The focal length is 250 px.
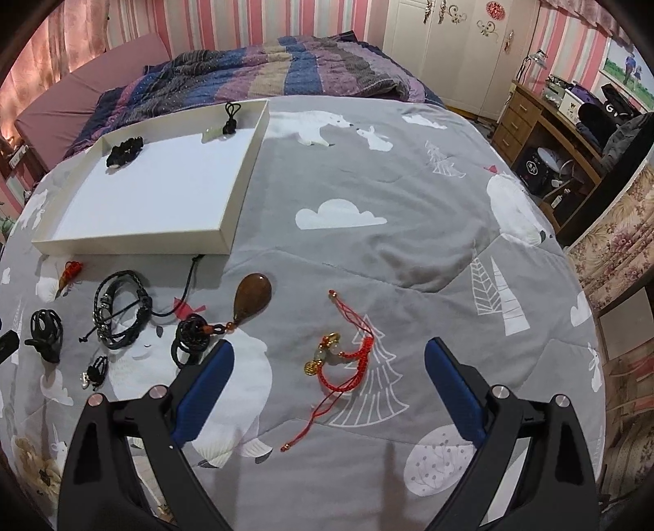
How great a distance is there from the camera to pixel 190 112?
0.906 ft

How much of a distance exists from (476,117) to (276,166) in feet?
9.593

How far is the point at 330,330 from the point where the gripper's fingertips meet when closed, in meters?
0.045

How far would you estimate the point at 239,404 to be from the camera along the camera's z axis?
0.467 ft

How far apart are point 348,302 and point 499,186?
0.894 feet

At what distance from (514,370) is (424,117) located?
39.7 centimetres

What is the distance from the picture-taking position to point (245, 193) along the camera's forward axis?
23.2 cm

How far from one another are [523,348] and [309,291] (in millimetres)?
200

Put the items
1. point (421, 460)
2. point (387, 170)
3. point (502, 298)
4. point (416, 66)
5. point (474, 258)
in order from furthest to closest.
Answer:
1. point (416, 66)
2. point (387, 170)
3. point (474, 258)
4. point (502, 298)
5. point (421, 460)

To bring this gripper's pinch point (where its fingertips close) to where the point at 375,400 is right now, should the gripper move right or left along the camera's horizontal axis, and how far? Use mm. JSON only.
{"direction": "right", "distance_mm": 31}

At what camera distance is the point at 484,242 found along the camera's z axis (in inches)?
8.81

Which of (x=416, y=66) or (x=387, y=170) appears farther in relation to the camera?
(x=416, y=66)

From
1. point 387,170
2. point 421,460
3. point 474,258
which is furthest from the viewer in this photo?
point 387,170

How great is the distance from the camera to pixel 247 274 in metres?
0.191

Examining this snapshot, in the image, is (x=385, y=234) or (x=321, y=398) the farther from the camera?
(x=385, y=234)

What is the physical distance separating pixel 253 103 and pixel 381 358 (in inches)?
13.38

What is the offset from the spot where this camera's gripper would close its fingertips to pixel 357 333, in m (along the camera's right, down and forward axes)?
(0.020, 0.010, 0.044)

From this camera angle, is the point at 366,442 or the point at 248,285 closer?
the point at 366,442

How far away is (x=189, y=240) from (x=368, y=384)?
17.1 cm

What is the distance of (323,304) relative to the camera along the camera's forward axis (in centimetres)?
18.3

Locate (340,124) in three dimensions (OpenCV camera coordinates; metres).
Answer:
(0.018, -0.197, 0.307)

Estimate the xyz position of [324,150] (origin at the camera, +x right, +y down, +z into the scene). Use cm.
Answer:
(-0.4, -14.0, 27.5)

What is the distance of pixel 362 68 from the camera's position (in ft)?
3.445

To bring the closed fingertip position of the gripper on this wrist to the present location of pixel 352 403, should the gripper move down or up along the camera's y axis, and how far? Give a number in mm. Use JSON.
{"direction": "down", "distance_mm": 52}

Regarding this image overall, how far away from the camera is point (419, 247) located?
0.213 metres

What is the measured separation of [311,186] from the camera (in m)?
0.244

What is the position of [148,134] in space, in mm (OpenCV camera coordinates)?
(-284, -212, 282)
